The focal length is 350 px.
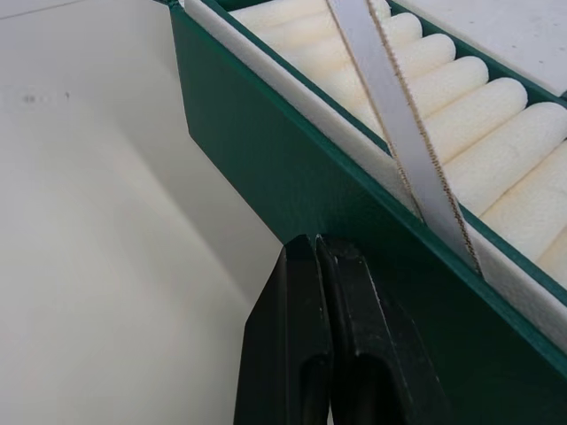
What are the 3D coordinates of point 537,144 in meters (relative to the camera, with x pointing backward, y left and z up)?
(-0.101, -0.075, 0.020)

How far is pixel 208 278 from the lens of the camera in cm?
12.0

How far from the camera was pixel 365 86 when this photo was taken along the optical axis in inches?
2.55

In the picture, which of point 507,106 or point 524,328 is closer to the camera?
point 524,328

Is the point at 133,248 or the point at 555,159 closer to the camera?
the point at 555,159

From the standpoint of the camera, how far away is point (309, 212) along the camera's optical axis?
0.327 ft

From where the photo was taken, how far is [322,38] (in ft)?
0.372

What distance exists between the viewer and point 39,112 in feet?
0.511

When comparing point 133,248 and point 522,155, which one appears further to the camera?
point 133,248

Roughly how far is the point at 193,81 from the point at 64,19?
13.5 cm

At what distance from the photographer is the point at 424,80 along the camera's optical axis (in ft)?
0.359

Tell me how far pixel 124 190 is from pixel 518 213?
0.131m

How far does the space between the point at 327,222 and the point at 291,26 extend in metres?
0.068

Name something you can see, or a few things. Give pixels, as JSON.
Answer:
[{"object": "ribbed ring-roll strip", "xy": [477, 115]}]

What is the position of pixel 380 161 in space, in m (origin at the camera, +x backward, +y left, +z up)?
(-0.074, -0.021, 0.011)

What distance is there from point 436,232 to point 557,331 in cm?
2.6

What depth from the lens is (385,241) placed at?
77 millimetres

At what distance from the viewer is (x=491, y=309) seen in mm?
65
